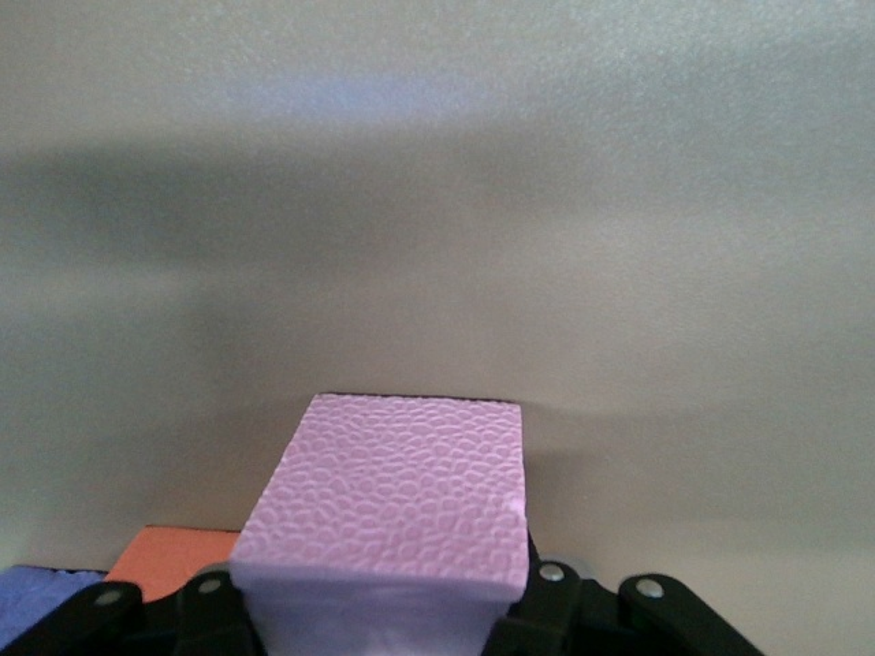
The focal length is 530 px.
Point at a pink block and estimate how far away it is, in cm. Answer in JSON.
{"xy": [387, 522], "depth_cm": 10.9}
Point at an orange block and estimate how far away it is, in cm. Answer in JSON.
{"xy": [166, 554], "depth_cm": 17.4}
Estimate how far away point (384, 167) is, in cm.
12.9
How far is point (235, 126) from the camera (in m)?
0.128
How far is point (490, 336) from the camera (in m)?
0.145
